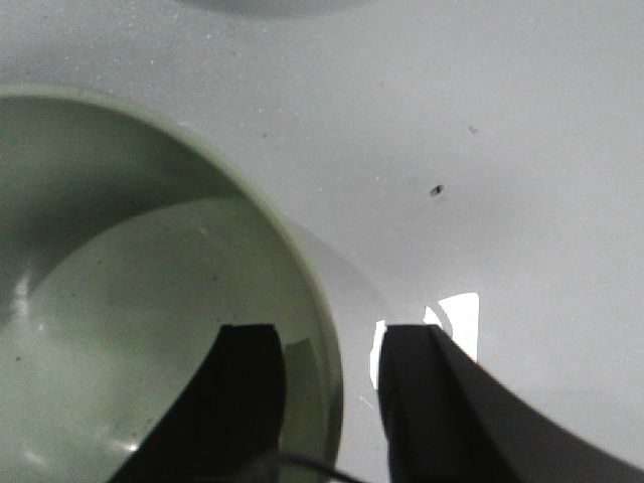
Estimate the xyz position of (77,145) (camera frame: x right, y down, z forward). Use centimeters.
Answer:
(-7.2, -2.5, 14.9)

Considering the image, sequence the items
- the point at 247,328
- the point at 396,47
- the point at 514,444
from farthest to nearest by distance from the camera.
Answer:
the point at 396,47, the point at 247,328, the point at 514,444

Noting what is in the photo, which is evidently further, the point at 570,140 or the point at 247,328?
the point at 570,140

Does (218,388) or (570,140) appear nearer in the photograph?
(218,388)

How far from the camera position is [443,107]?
160 mm

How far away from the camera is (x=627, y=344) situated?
168mm

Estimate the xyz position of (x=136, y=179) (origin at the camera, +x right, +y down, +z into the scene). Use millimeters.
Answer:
(-58, -16, 159)

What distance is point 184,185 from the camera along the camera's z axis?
0.532ft

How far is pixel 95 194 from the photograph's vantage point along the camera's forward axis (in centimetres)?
16.0

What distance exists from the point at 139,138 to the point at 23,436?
114mm

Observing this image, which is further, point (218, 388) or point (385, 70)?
point (385, 70)

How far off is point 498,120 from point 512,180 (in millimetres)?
20

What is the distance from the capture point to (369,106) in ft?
0.525

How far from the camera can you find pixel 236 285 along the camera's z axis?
16.7 centimetres

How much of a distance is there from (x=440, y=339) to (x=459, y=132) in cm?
8.2

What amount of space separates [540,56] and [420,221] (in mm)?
64

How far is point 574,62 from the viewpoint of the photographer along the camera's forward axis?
15.7 centimetres

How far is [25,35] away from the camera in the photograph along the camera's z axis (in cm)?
15.9

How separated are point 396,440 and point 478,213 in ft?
0.316

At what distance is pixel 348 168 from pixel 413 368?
0.271 ft

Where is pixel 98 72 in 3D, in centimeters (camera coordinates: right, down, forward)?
(-7.1, -5.0, 16.0)

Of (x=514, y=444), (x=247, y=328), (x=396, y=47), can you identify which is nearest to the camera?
(x=514, y=444)

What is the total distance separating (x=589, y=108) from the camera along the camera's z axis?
159mm
